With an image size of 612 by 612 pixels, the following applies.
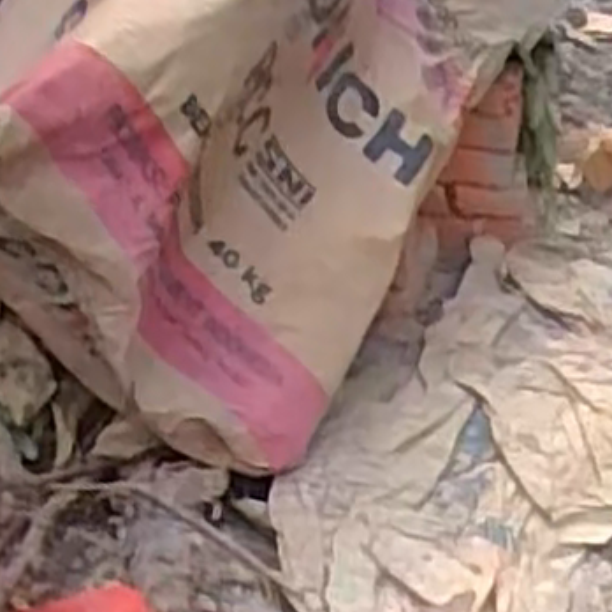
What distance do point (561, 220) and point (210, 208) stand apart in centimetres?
63.2

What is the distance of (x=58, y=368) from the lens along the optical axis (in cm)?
104.6

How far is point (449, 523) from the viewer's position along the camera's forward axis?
3.452ft

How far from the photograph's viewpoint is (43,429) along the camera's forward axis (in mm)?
1072

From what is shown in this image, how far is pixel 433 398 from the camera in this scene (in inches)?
46.13

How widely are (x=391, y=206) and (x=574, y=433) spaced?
253 mm

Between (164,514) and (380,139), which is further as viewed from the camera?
(380,139)

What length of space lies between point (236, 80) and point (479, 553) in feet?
1.32

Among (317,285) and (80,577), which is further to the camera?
(317,285)

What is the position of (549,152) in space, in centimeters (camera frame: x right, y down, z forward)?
(28.1, -17.8, 153.9)

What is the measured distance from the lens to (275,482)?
3.388 feet

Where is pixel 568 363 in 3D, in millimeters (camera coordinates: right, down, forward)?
(244, 53, 1238)

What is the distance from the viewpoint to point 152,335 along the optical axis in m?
1.01

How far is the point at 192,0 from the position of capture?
0.96 meters

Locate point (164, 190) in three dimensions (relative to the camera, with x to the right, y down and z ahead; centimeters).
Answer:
(-9.8, -8.0, 92.1)

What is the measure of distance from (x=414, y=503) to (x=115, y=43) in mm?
436

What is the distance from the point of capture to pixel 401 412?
1146 millimetres

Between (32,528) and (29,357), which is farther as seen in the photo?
(29,357)

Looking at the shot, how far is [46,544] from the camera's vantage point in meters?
0.95

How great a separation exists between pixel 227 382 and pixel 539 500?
280mm

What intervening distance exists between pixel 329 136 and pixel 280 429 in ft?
0.90
